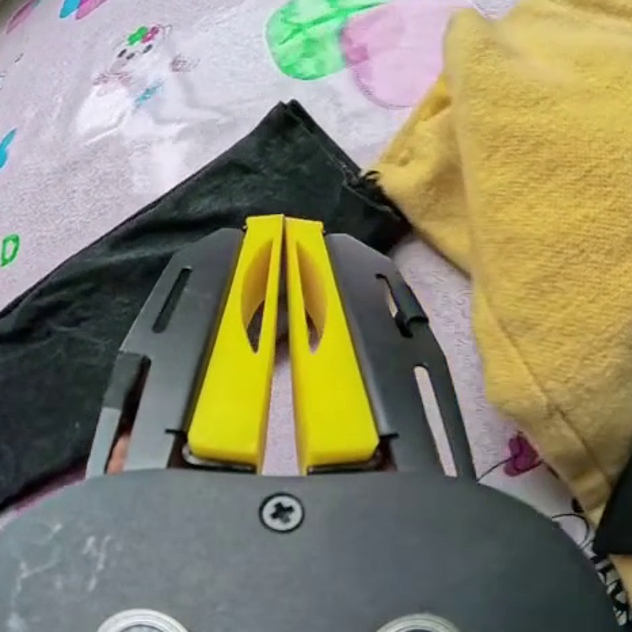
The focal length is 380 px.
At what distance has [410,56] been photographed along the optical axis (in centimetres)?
27.2

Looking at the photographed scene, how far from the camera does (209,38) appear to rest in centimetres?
34.4

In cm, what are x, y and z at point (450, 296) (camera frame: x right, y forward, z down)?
(8.7, 24.1, -1.0)

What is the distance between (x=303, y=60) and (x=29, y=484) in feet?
1.634

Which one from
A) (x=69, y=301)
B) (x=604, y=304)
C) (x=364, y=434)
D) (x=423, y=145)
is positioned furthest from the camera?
(x=69, y=301)

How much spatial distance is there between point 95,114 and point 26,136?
173 millimetres

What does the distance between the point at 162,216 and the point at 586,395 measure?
31.3 cm

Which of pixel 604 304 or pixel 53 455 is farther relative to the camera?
pixel 53 455

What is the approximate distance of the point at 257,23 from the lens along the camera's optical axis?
0.328 meters

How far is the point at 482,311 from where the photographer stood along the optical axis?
18.5cm

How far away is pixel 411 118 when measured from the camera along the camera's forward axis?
0.837 feet

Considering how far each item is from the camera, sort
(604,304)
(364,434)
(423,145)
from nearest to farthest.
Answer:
(364,434)
(604,304)
(423,145)

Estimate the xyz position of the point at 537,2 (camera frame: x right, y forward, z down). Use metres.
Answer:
(0.166, 0.183, -0.207)

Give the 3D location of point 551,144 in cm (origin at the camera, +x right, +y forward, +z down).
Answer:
(11.7, 15.4, -7.6)

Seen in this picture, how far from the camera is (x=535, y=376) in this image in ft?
0.523

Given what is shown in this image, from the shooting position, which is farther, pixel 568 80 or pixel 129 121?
pixel 129 121

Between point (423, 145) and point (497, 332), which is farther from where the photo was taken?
point (423, 145)

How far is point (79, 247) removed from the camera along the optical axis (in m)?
0.341

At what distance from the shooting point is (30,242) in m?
0.371

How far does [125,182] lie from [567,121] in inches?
14.75

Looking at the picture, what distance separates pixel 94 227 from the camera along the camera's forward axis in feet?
1.115

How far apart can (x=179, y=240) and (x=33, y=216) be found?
255 mm
